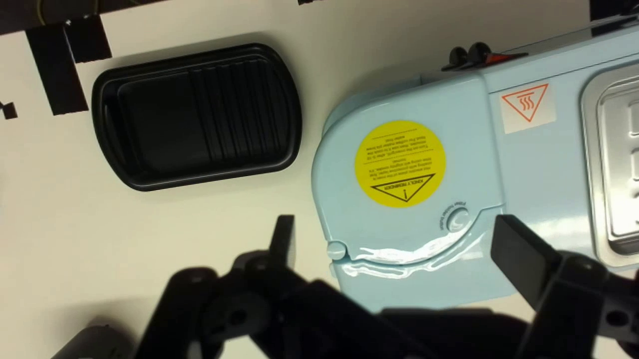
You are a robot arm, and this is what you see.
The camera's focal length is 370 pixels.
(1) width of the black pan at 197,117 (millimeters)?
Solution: 161 mm
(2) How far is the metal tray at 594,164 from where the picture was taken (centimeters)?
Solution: 26.3 cm
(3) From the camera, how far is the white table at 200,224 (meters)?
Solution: 0.526 m
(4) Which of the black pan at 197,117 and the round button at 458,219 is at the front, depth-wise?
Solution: The round button
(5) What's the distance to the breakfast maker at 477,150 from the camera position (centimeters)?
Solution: 26.1 cm
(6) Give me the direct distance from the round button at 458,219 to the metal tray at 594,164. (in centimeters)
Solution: 10.2 cm
